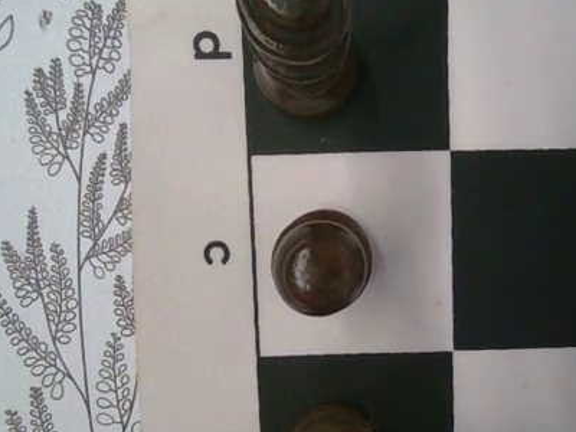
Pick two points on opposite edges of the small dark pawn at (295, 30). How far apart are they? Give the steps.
Real span ≈ 1.2 cm
Endpoints: (248, 40), (351, 20)
Span in pixels = √((351 − 248)² + (40 − 20)²) = 105 px
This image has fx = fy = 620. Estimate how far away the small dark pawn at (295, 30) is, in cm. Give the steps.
Depth = focal length × real span ÷ span in pixels = 620 × 1.2 ÷ 105 = 7.1 cm
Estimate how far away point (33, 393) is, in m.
0.120
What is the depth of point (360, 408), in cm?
11.8
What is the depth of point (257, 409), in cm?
11.8
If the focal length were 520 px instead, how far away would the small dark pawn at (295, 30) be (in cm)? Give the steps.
Depth = focal length × real span ÷ span in pixels = 520 × 1.2 ÷ 105 = 5.9 cm
